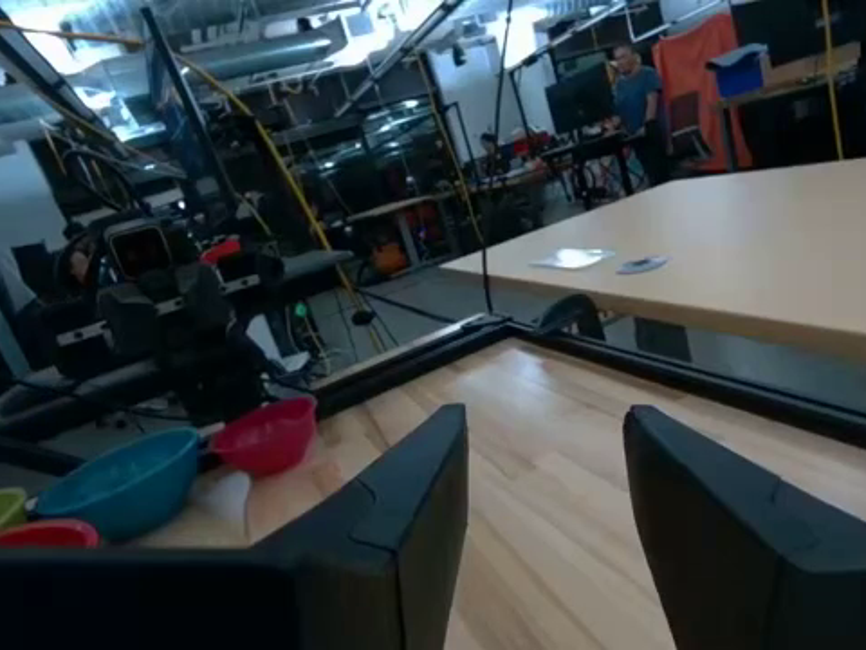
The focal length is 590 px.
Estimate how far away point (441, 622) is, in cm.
8.8
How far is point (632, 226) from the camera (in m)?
1.123
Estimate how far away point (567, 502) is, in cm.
41.9
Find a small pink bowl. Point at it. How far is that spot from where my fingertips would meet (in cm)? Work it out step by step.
Where the fingertips would meet: pixel (543, 427), depth ~ 10.9 cm
Small pink bowl: pixel (266, 434), depth ~ 65.5 cm
Forward = object depth - fingertip depth = 65.5 - 10.9 = 54.6 cm
Right of the fingertips ~ -25.9 cm
Down from the fingertips ~ 10.1 cm
Straight-line distance = sqrt(forward**2 + right**2 + down**2) = sqrt(54.6**2 + (-25.9)**2 + 10.1**2) = 61.3 cm
